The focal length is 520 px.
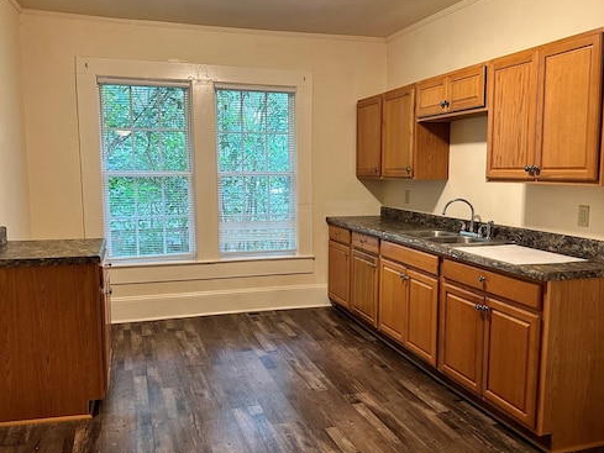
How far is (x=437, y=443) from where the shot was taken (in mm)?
2594

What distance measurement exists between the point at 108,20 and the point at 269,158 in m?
1.80

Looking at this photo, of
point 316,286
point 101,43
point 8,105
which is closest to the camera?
point 8,105

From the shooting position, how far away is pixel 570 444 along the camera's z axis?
2.52 meters

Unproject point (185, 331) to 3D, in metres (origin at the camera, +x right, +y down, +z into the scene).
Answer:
(-0.97, 0.88, 4.36)

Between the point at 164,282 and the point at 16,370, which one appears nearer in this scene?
the point at 16,370

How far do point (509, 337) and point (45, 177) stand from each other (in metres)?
3.68

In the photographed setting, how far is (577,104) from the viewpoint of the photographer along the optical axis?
2570 millimetres

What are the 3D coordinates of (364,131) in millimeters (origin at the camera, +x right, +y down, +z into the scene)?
(588, -888, 4899)

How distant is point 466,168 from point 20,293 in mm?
3071

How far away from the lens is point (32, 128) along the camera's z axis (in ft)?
13.8

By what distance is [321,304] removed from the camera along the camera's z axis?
5.15 metres

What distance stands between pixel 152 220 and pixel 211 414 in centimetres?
228

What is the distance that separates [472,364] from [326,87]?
119 inches

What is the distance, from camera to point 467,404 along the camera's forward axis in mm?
3045

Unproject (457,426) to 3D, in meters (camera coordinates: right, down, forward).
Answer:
(0.83, 1.06, 2.78)

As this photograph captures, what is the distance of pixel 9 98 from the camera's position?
145 inches

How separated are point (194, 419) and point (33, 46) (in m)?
3.22

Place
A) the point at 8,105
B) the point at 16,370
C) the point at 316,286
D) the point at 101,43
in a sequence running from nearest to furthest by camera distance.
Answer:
the point at 16,370 → the point at 8,105 → the point at 101,43 → the point at 316,286

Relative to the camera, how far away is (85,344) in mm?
2799

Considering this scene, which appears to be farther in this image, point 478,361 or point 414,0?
point 414,0

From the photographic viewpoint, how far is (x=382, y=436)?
2.67 metres
